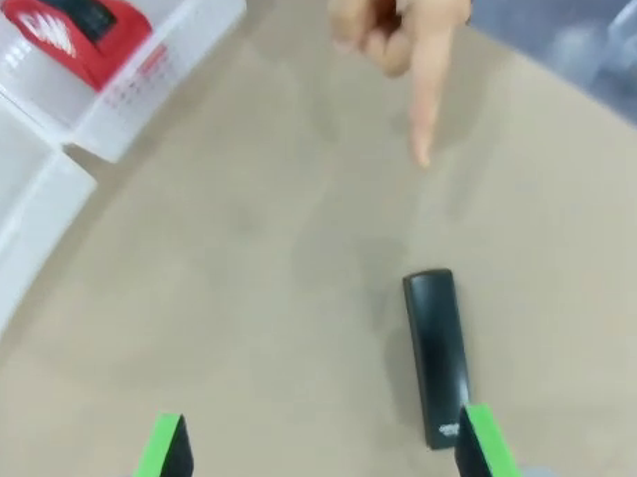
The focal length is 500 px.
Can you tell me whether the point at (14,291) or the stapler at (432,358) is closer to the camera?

The stapler at (432,358).

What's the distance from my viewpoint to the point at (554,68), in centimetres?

135.7 cm.

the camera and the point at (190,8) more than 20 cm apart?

Yes.

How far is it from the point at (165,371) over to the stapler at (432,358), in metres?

0.200 m.

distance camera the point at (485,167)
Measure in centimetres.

36.1 cm.

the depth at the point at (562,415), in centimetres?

30.6 cm.

